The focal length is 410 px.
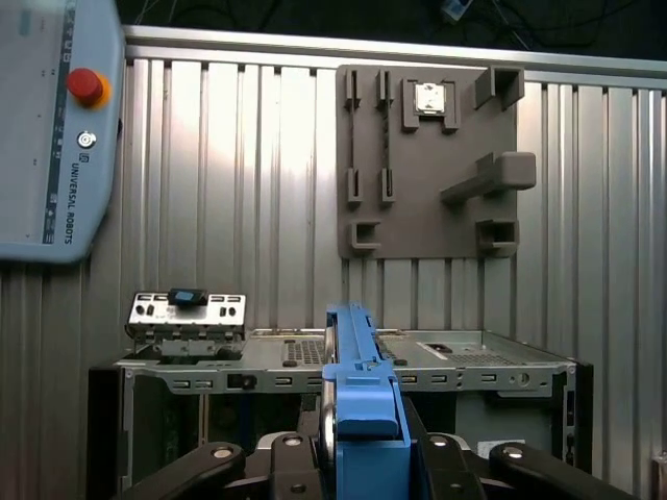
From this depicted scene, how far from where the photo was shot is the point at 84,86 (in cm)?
38.8

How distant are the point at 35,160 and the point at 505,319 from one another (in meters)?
0.53

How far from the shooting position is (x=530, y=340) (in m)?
0.48

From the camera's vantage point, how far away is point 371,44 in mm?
472

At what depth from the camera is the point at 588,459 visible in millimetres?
307

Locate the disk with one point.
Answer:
[329,417]

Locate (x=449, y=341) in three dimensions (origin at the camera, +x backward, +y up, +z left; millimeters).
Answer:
(-463, -97, -131)

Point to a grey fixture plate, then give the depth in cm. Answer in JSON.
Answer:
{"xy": [428, 156], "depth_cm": 46.9}

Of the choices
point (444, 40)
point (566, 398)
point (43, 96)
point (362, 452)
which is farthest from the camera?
point (444, 40)

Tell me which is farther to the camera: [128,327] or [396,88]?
[396,88]

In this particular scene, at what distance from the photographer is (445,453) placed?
10.3 centimetres

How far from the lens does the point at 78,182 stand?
404mm

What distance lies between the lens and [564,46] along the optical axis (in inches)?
54.61

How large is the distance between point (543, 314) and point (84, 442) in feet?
1.75

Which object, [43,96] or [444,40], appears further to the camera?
[444,40]

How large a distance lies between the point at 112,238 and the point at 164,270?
6.5 centimetres

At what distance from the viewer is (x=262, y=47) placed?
0.46m

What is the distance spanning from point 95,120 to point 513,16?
1.44m

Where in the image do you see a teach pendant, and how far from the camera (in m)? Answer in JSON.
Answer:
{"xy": [53, 125], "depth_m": 0.407}

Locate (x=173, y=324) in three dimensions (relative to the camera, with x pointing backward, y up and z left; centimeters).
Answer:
(-31.6, -5.4, 12.3)
